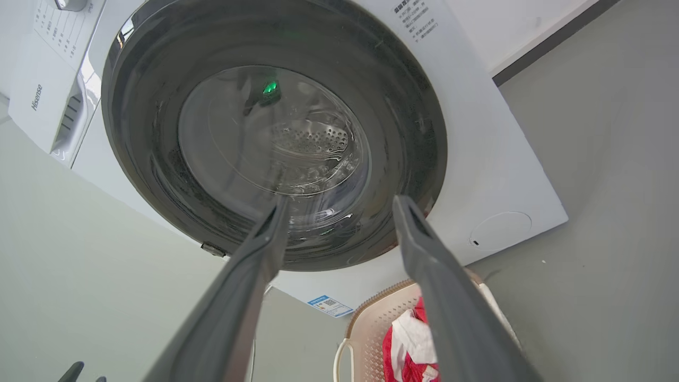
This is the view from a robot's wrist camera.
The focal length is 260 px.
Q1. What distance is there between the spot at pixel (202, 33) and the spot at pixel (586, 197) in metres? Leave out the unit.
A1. 0.697

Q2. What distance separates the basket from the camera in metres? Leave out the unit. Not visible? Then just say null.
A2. 0.562

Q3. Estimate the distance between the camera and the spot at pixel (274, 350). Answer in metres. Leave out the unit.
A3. 0.939

